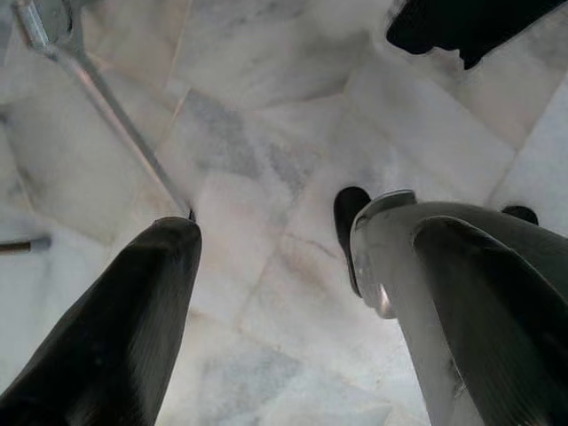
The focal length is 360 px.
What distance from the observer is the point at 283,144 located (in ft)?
2.021

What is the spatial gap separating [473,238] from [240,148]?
565 millimetres

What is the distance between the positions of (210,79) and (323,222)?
12.35 inches

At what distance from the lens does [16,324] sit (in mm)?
675

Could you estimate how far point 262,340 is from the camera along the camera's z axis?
0.638 m

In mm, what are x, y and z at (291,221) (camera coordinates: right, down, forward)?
(8, 12, 622)

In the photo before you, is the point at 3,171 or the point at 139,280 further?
the point at 3,171

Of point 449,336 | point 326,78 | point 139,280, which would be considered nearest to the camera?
point 139,280

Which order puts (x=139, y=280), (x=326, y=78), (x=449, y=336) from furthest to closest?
(x=326, y=78)
(x=449, y=336)
(x=139, y=280)

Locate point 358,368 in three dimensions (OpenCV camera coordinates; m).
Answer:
(0.124, 0.269, 0.626)

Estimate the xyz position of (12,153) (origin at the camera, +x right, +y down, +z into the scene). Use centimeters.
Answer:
(-50.1, -11.1, 65.4)

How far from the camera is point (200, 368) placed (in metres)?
0.650

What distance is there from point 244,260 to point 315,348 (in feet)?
0.649

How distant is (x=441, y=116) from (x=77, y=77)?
1.714 feet

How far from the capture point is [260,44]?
2.001ft

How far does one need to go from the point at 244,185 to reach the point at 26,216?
412 mm

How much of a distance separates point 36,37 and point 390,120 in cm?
48.6

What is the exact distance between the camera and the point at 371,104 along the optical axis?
601mm

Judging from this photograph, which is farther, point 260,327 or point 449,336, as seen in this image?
point 260,327

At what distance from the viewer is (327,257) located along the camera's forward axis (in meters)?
0.620

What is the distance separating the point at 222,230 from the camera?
63.2cm

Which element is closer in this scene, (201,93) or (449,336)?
(449,336)

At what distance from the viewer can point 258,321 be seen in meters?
0.637
